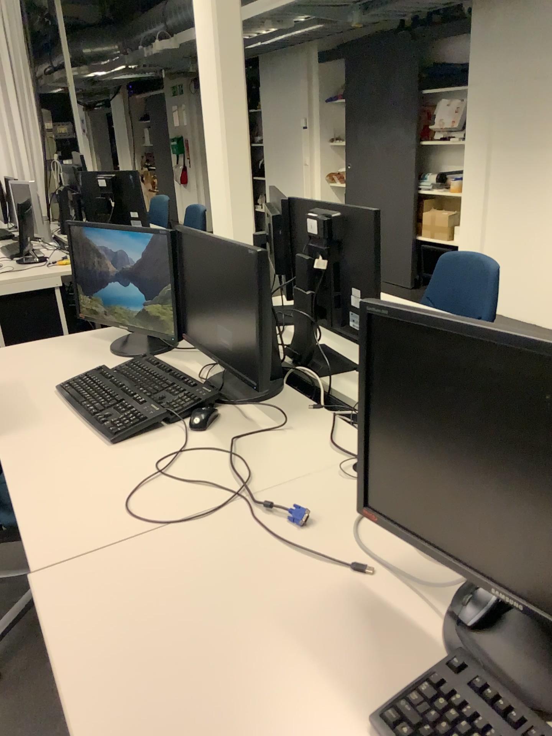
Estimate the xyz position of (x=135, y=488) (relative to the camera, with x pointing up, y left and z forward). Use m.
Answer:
(-0.28, 0.30, 1.32)

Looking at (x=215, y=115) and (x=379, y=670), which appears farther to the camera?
(x=215, y=115)

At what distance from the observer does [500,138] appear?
434cm

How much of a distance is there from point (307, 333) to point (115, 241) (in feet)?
2.48

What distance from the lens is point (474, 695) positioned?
76cm

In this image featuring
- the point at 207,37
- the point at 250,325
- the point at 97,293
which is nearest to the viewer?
the point at 250,325

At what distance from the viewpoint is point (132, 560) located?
1.10 meters

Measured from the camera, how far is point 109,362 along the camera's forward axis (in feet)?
6.59

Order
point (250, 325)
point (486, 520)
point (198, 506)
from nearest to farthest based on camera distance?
point (486, 520) → point (198, 506) → point (250, 325)

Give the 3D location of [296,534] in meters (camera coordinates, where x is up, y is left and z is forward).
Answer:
(-0.33, -0.04, 1.15)

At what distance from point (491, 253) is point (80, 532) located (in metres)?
4.13

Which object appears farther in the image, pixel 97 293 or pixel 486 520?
pixel 97 293

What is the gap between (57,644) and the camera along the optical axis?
0.93 m

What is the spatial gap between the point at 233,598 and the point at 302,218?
1.26 meters

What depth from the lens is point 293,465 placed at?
4.50ft

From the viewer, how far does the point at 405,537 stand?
1.10m

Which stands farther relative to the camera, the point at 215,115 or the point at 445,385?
the point at 215,115

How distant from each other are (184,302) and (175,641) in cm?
116

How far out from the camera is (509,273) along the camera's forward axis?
4.59m

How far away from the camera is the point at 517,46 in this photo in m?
4.08

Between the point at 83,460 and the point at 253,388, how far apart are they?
494 mm

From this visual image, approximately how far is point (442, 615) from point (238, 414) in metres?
0.83

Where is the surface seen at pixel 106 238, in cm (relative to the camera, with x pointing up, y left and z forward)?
(43, 60, 218)
